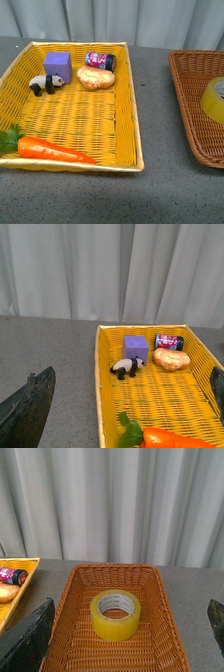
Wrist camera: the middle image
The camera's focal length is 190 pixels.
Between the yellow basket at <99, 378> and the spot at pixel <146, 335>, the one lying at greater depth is the spot at pixel <146, 335>.
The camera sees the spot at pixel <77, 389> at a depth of 44.1 cm.
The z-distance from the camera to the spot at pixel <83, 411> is 39.0 cm.
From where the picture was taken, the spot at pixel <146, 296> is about 66.7 cm away.
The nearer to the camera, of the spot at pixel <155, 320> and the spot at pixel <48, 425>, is the spot at pixel <48, 425>.
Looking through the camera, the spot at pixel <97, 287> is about 66.0 cm away.
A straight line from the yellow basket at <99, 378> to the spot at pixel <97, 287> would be 38.3 cm long.
